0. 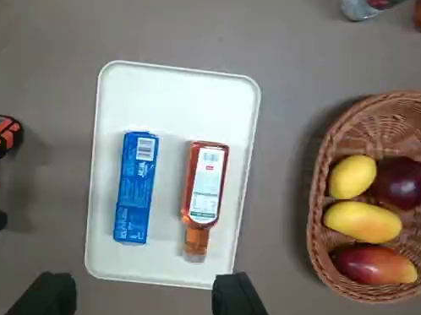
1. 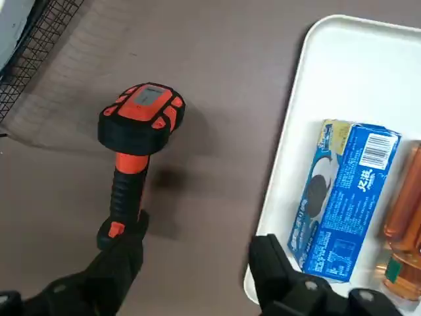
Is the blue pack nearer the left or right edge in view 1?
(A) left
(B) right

B

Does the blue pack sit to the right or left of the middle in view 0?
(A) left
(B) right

A

